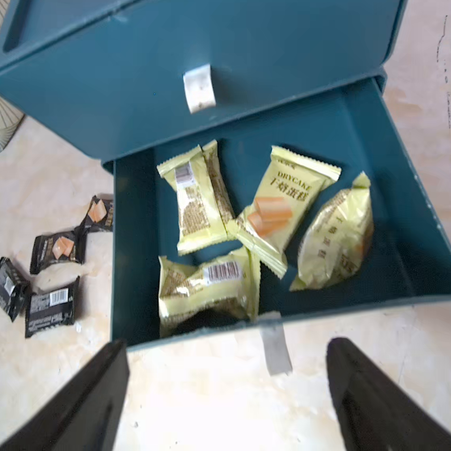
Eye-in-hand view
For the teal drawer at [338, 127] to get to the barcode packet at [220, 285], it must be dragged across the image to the left.
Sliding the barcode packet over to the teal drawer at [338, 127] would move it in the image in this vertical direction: up.
